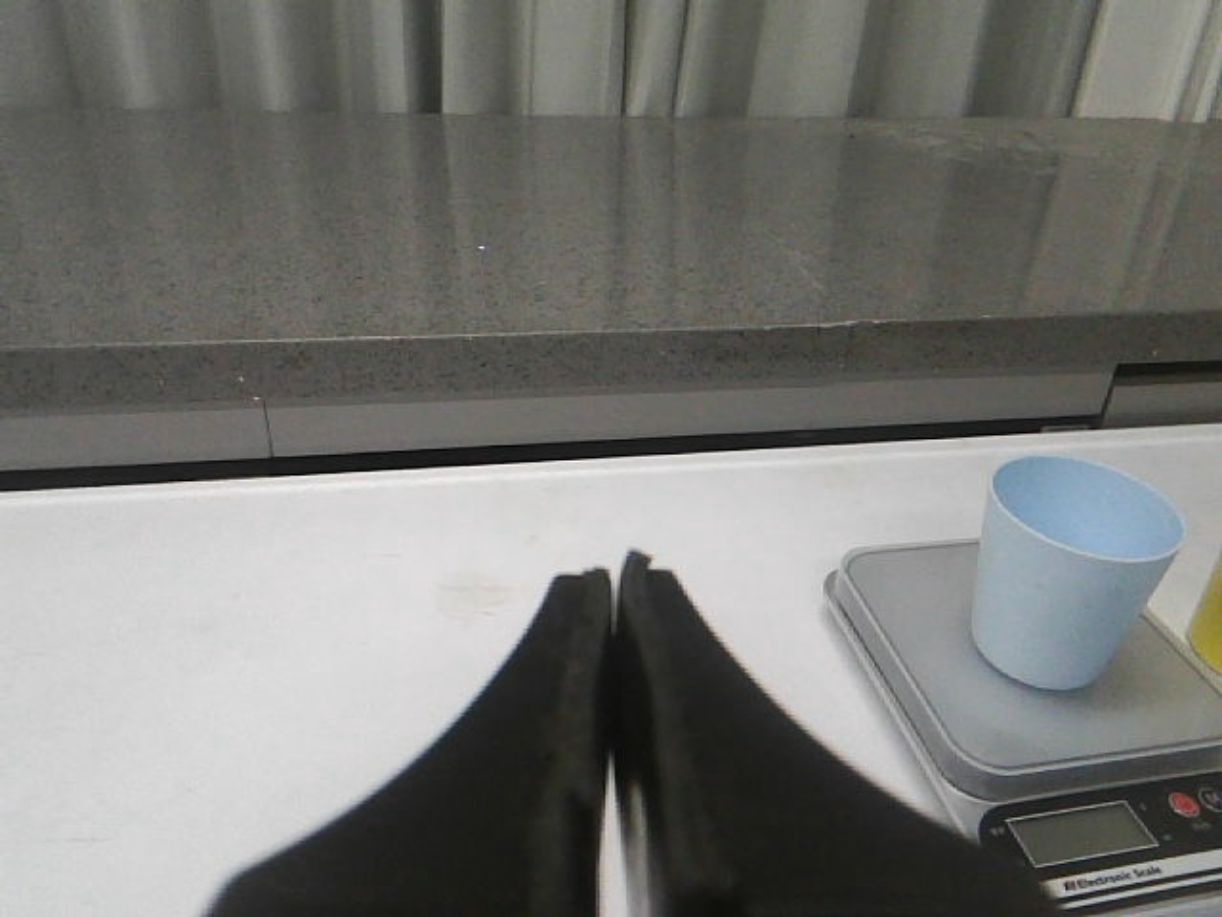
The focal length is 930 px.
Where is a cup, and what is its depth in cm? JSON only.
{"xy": [1058, 549], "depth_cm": 37.6}
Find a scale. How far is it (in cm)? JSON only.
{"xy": [1093, 784], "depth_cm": 38.8}
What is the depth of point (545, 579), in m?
0.523
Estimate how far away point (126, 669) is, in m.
0.454
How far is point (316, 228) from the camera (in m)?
0.731
